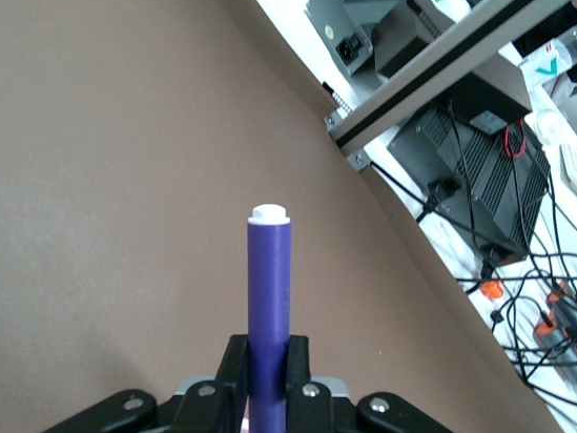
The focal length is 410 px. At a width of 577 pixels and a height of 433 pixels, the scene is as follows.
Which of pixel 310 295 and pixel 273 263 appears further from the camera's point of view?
pixel 310 295

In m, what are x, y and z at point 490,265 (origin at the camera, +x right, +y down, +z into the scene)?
(0.266, 0.064, 0.532)

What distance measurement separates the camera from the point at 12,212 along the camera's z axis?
29.1 cm

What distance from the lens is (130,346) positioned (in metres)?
0.30

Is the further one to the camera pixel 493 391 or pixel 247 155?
pixel 493 391

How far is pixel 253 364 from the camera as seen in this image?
14.8cm

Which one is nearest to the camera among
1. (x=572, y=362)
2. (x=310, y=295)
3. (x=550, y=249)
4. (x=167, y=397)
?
(x=167, y=397)

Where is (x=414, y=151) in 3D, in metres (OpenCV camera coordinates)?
(0.165, -0.084, 0.527)

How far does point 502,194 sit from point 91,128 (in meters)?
0.51

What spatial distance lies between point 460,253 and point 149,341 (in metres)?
0.42

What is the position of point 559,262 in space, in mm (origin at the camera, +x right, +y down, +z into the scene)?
(457, 77, 677)

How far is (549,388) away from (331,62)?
528mm

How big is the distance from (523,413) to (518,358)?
65 mm

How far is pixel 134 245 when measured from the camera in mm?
326

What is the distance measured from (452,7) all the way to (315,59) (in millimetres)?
496

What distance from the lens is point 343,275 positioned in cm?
42.5

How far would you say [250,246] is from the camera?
141 mm

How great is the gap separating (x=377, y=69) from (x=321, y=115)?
0.09 metres

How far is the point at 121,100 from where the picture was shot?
0.36 metres

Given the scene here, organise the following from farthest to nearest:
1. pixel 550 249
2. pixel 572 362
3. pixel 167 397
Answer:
pixel 550 249 > pixel 572 362 > pixel 167 397

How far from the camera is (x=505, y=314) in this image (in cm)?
55.4

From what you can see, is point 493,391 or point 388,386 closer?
point 388,386

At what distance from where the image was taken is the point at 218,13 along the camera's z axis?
462 mm
